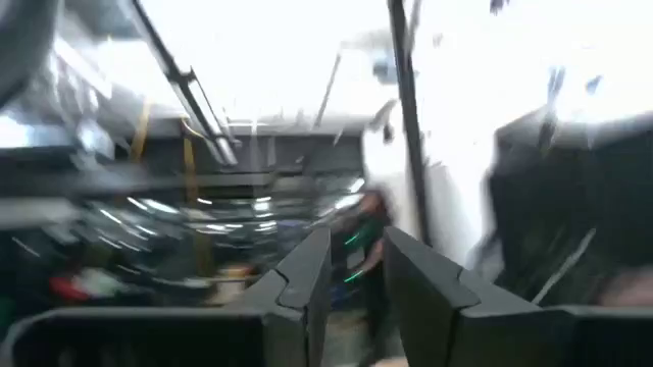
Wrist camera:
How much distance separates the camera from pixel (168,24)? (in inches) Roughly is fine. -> Approx. 87 in
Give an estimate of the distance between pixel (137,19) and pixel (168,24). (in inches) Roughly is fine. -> Approx. 8 in
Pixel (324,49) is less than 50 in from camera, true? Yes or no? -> No
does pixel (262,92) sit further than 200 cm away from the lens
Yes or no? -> Yes
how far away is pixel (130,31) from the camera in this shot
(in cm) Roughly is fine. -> Approx. 222 cm
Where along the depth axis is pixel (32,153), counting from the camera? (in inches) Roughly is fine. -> Approx. 88 in
